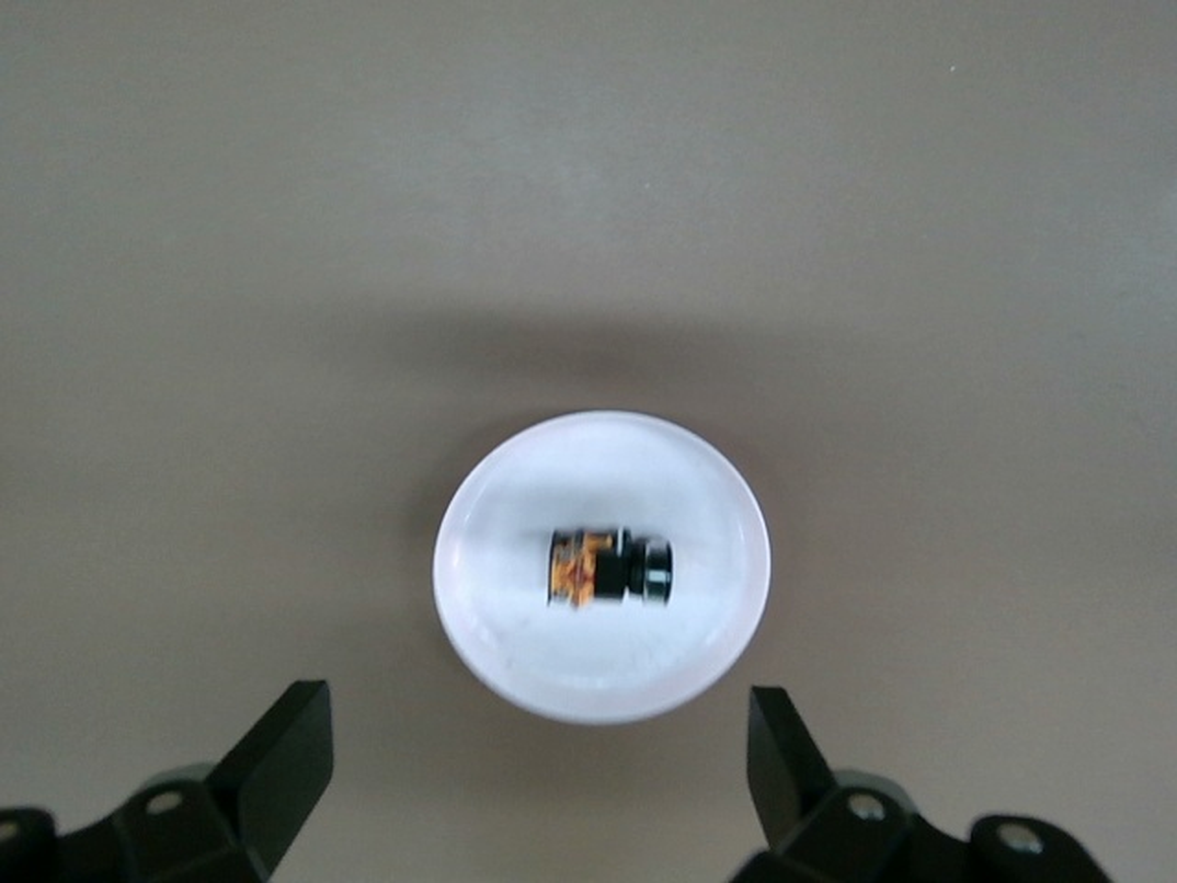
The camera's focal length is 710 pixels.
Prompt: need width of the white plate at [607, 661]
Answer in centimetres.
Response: 18.5 centimetres.

